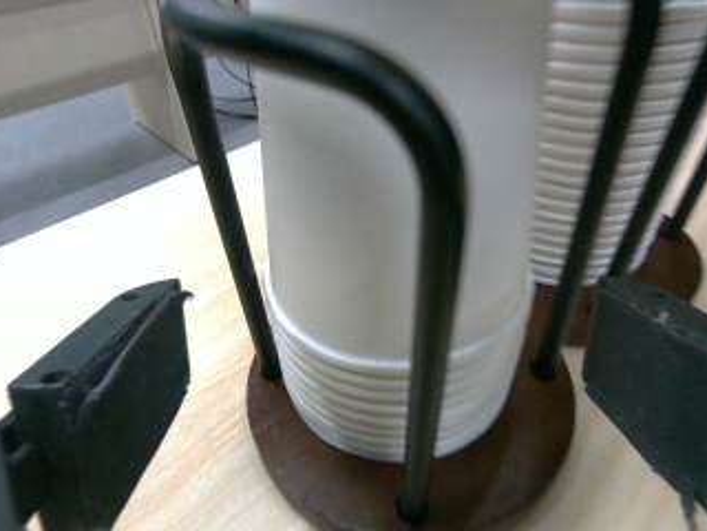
(1) Compute the depth of the holder at (x=412, y=465) in camera coordinates. (Unit: centimeters) Return JSON.
Solution: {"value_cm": 10.4}
(2) Compute the depth of point (x=277, y=428) in camera coordinates. (Unit: centimeters) Return JSON.
Solution: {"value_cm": 14.8}
(3) Compute the depth of point (x=151, y=235) in camera coordinates. (Unit: centimeters) Return JSON.
Solution: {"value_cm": 25.1}
(4) Compute the depth of point (x=449, y=286) in camera coordinates. (Unit: centimeters) Return JSON.
Solution: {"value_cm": 6.8}
(5) Compute the depth of point (x=677, y=242) in camera coordinates. (Unit: centimeters) Return JSON.
Solution: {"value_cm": 20.5}
(6) Compute the depth of point (x=462, y=339) in camera coordinates. (Unit: centimeters) Return JSON.
Solution: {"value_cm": 10.8}
